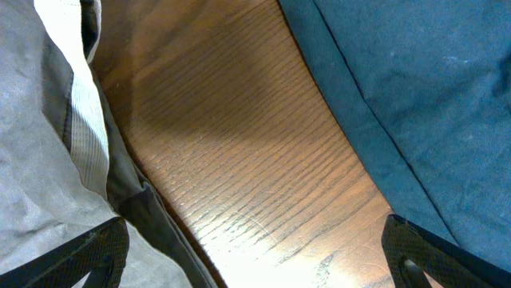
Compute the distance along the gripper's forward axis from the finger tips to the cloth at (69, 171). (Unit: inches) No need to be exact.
In the gripper's forward direction, the gap from the tips to the cloth at (69, 171) measures 3 in.
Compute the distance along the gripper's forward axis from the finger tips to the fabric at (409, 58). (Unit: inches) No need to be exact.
In the gripper's forward direction, the gap from the tips to the fabric at (409, 58) measures 5 in.
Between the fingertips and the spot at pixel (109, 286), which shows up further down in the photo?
In the photo, the spot at pixel (109, 286) appears further down.
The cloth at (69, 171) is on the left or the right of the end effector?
With the gripper as reference, the cloth at (69, 171) sits to the left.
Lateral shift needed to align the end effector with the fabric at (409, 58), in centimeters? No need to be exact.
With respect to the gripper tips, the lateral displacement of the fabric at (409, 58) is 11 cm right.
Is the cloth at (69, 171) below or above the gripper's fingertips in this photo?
In the photo, the cloth at (69, 171) is above the gripper's fingertips.
